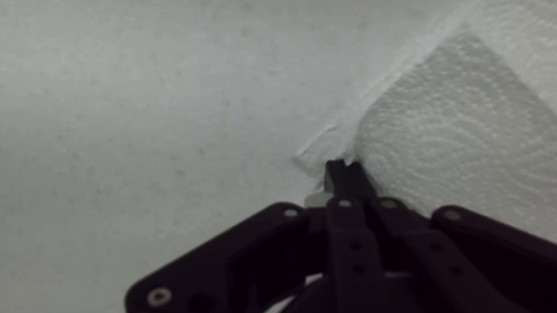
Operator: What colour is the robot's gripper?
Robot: Black
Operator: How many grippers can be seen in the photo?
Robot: There is one gripper.
Operator: Which is nearer in depth, the point at (124, 39) or the towel @ (465, 128)?
Robot: towel @ (465, 128)
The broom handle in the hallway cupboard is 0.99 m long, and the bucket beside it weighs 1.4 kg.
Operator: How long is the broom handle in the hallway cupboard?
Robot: 0.99 m
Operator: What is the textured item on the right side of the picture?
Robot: It is a paper towel.
Operator: What's the distance to the point at (277, 211) from the camera position in centimeters? Digits only.
Robot: 12.0
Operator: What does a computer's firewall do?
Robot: It monitors network traffic and blocks connections that aren't allowed.
